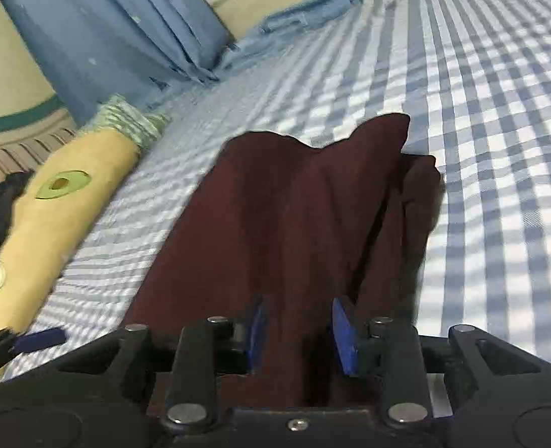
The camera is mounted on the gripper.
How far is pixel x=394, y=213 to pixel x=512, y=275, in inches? Looks like 4.0 in.
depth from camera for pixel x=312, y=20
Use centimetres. About 102.2 cm from the camera.
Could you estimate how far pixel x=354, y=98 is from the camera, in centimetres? 51.8 cm, roughly.
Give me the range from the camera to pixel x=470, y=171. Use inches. 11.4 in from the camera.
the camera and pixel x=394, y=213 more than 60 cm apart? No.
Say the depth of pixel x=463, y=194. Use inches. 10.9 in from the camera.
